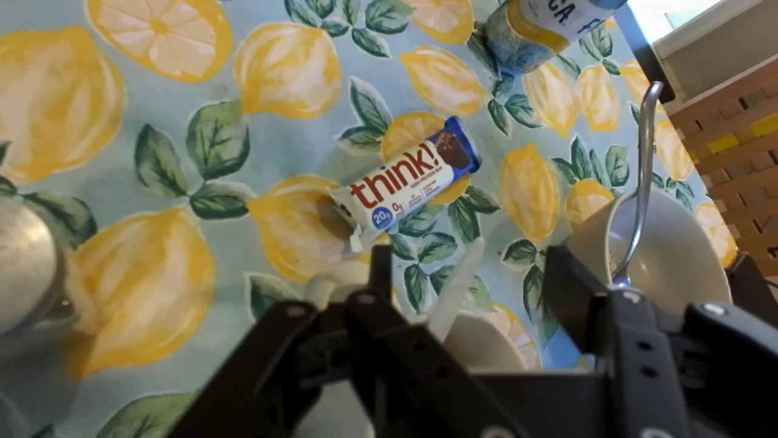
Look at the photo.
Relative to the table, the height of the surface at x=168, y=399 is 0 cm.
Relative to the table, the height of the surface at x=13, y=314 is 10 cm.
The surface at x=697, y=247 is 5 cm above the table.
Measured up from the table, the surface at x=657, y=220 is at 4 cm.
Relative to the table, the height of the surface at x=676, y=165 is 0 cm.
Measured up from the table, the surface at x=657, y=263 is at 2 cm.
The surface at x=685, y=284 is 3 cm above the table.
